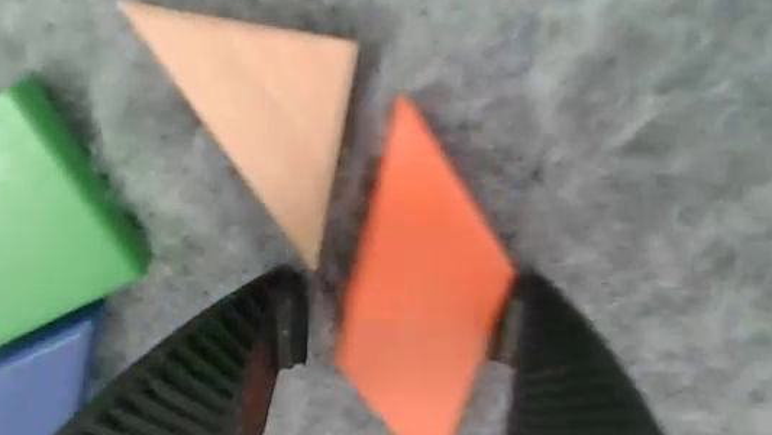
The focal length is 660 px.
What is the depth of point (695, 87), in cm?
9.8
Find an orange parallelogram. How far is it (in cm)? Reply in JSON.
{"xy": [423, 268], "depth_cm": 10.7}
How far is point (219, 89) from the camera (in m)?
0.093
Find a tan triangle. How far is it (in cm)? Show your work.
Location: (264, 93)
Opposite edges: (213, 138), (347, 40)
Size in pixels = √((347 − 213)² + (138 − 40)²) = 166 px
Actual size ≈ 2.4 cm
Distance = focal length × actual size / size in pixels = 660 × 2.4 / 166 = 9.5 cm
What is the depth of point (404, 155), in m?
0.099
